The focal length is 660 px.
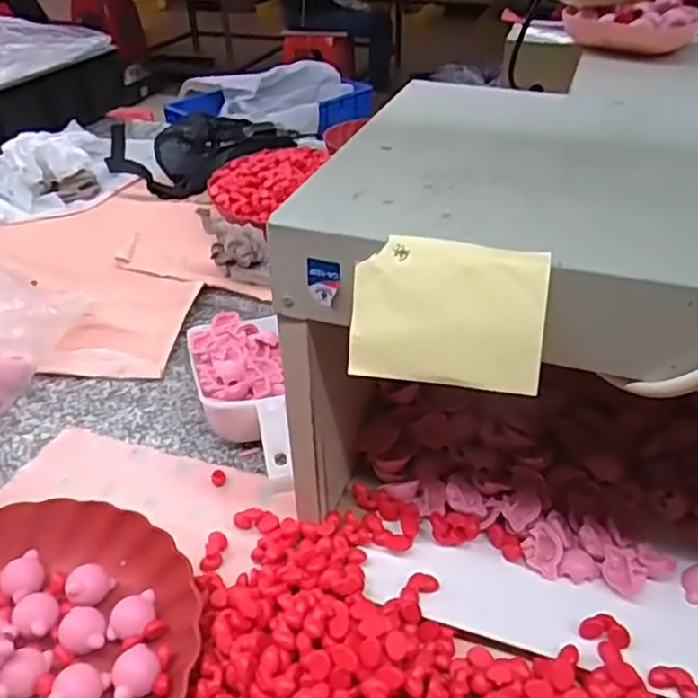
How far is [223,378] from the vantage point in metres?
0.616

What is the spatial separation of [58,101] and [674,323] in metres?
1.324

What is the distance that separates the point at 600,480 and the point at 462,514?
119mm

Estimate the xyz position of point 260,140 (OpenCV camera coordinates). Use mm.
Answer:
(-163, -382, 1230)

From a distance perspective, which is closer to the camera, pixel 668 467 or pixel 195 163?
pixel 668 467

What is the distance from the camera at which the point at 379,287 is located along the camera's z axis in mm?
350

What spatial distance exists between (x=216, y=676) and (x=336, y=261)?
26.4 centimetres

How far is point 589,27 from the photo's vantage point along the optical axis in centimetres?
71.1

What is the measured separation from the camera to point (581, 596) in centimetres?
47.0

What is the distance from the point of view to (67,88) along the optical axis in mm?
1329

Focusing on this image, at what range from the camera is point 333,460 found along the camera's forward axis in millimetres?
512

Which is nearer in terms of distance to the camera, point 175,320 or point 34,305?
point 34,305

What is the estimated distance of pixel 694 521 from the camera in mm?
501

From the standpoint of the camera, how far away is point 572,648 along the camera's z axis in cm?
42.3

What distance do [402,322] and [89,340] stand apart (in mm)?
514

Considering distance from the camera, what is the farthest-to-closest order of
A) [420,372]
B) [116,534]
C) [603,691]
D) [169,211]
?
[169,211] > [116,534] > [603,691] > [420,372]

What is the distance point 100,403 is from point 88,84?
0.942m

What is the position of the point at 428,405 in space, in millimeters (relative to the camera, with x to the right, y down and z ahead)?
(67, 48, 558)

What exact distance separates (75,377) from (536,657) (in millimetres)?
529

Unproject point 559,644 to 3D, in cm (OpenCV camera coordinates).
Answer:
(14.0, 19.7, 43.3)

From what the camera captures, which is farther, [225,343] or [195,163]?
[195,163]

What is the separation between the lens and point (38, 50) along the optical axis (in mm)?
1162

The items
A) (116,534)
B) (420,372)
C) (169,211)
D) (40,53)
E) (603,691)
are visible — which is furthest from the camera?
(40,53)
